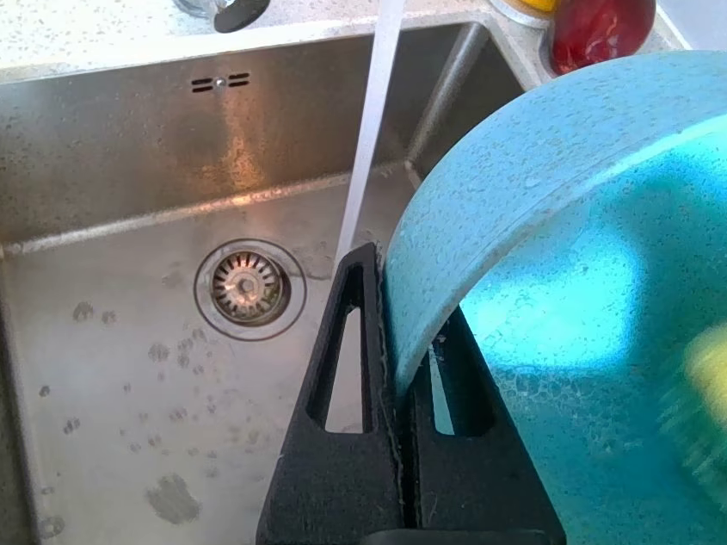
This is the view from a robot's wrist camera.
Operator: Which one's further back, the red fruit or the drain at (248, 287)?
Options: the drain | the red fruit
Robot: the drain
Operator: Does the drain at (248, 287) fit in 10 in of space side to side?
Options: Yes | No
Robot: Yes
Operator: what is distance between the light blue bowl at (649, 203) and the drain at (248, 287)
Options: 5 in | 20 in | 10 in
Robot: 20 in
